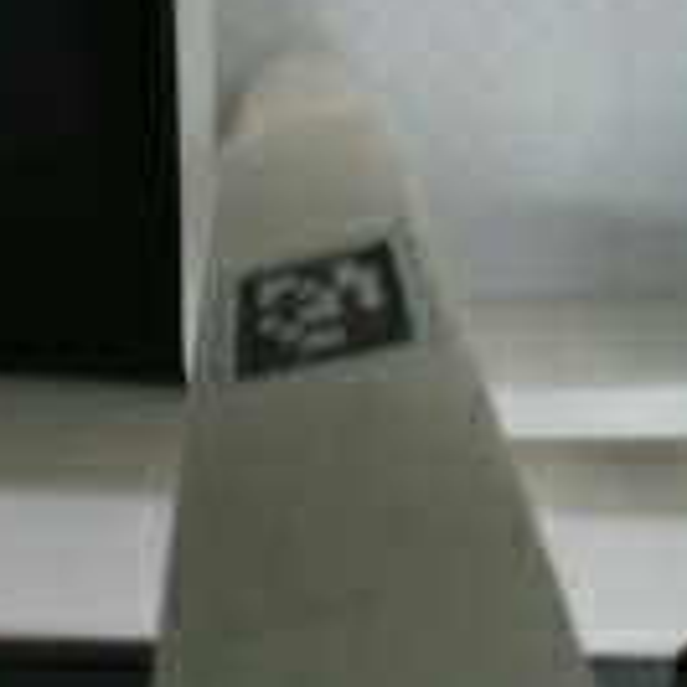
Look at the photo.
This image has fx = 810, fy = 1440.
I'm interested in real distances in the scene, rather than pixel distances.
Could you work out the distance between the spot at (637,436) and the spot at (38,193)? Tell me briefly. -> Roughly 13.9 cm.
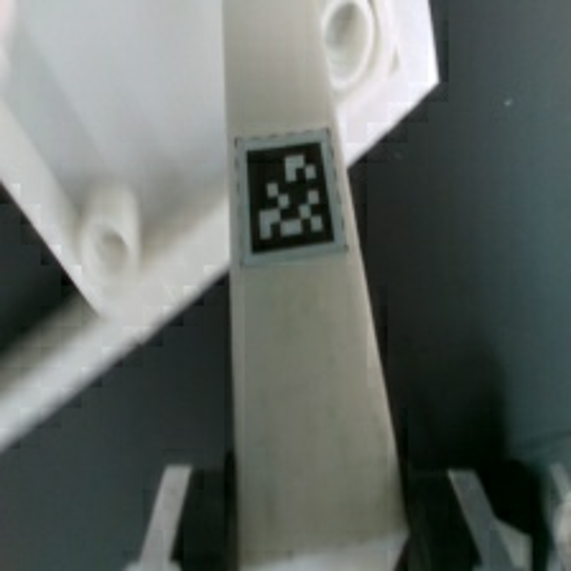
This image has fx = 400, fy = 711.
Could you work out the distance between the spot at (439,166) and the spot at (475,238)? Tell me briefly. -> Roughly 6.4 cm.
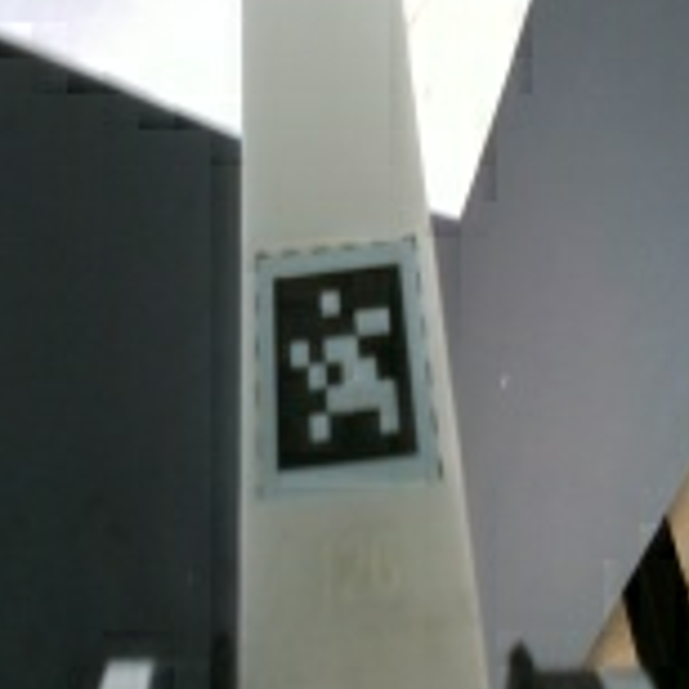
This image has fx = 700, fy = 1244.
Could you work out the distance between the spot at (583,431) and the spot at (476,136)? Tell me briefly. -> Roughly 13.4 cm.
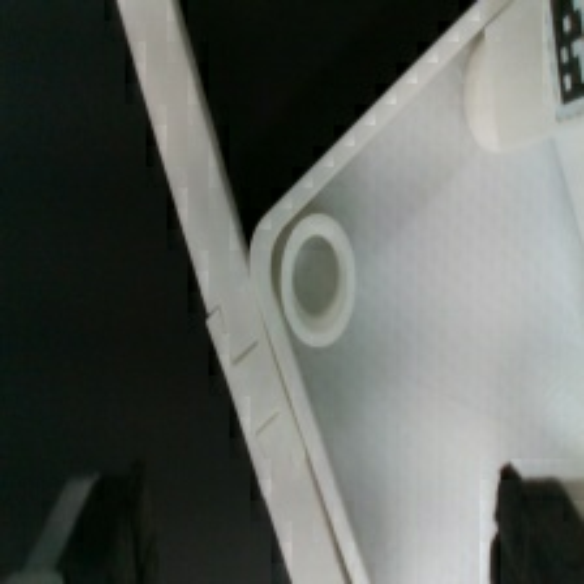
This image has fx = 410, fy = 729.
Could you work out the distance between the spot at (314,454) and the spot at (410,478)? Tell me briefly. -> Roughly 6.0 cm.
